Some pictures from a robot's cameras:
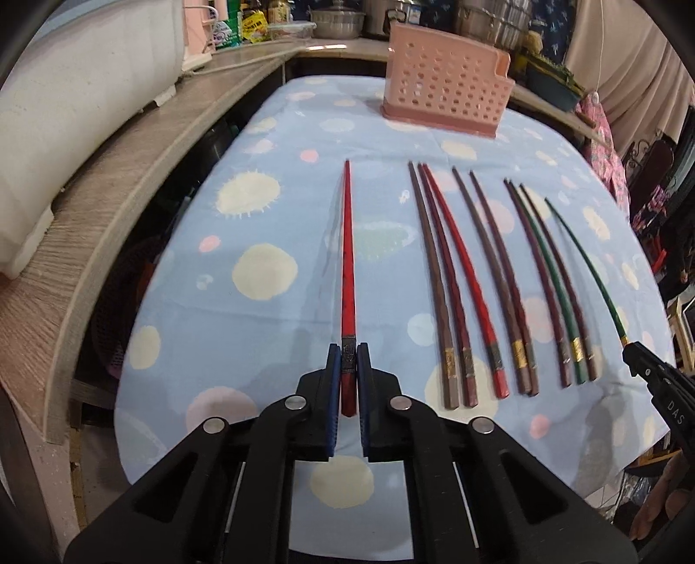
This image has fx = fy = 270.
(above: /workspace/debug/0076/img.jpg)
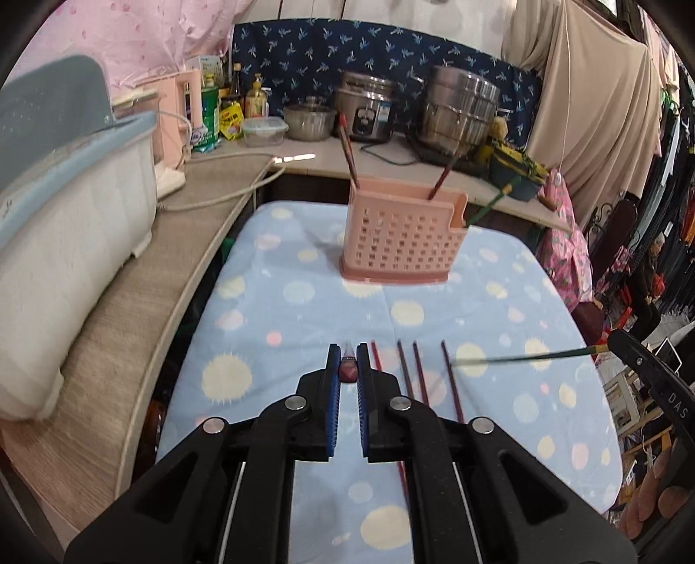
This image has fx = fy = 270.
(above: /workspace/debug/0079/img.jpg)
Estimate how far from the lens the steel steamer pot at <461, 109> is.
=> ~683 mm
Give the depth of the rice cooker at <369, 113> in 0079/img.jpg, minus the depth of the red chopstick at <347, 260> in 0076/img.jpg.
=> 605 mm
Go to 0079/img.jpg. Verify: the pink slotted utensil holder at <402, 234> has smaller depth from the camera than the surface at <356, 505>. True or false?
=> false
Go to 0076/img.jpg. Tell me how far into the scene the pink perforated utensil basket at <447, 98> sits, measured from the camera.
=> ~281 mm
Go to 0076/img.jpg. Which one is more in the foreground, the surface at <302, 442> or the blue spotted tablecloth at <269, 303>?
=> the surface at <302, 442>
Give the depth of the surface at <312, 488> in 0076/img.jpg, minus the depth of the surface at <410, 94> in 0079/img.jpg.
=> -839 mm
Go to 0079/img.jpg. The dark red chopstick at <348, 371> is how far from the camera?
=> ~115 mm
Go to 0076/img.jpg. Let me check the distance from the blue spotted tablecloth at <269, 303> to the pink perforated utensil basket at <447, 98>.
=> ~340 mm
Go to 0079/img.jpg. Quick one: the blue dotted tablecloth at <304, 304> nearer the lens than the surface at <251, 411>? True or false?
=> false
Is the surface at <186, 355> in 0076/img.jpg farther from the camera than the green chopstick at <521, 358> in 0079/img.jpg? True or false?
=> false
